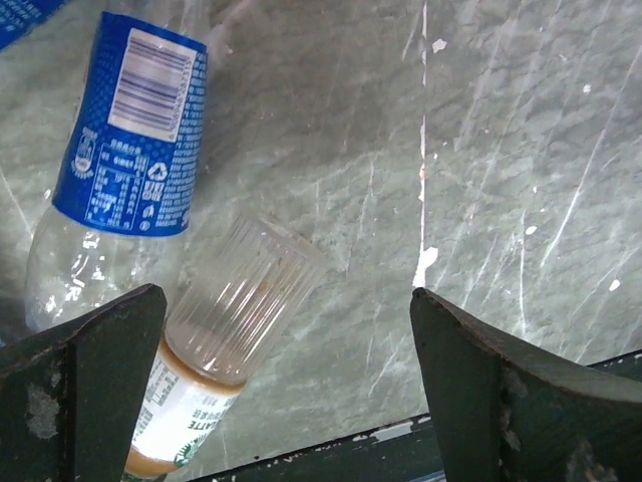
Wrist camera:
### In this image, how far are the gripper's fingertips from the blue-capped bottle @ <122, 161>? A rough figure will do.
3 inches

